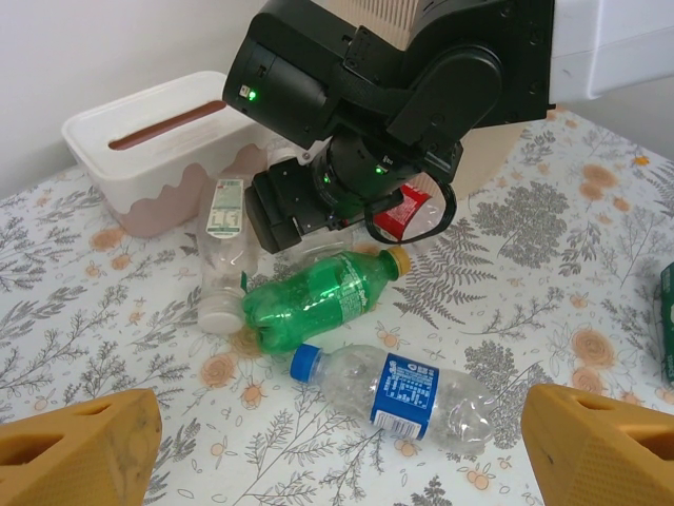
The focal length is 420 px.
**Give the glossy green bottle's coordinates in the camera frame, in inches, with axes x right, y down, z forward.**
-0.1, 1.4, 13.8

